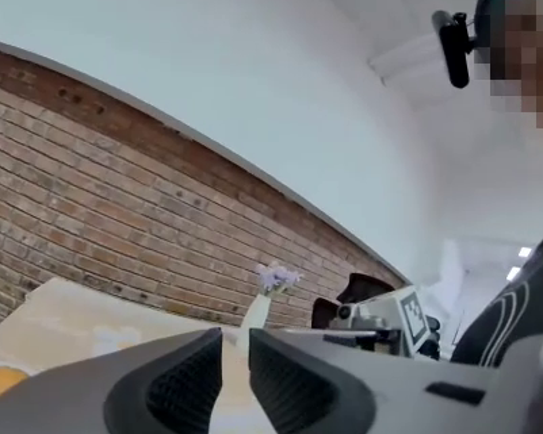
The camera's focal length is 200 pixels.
Estimate the distance that separates point (171, 69) and point (253, 306). (Unit: cm) A rough figure will do.
95
Estimate the distance that separates point (373, 72) and point (374, 80). (Unit: cm) A rough figure will do.
8
Estimate the distance that separates point (58, 329) and point (103, 181). (Unit: cm) A rough figure will do.
56
depth of point (103, 181)
(Unit: cm) A rough figure will do.
63
What distance separates point (374, 80) from the camera? (Unit: cm) A rough figure will do.
147
Between point (282, 139) and point (373, 72), which is further from where the shot was taken?
point (373, 72)
i need the depth for point (58, 329)
(Unit: cm) A rough figure will do.
27
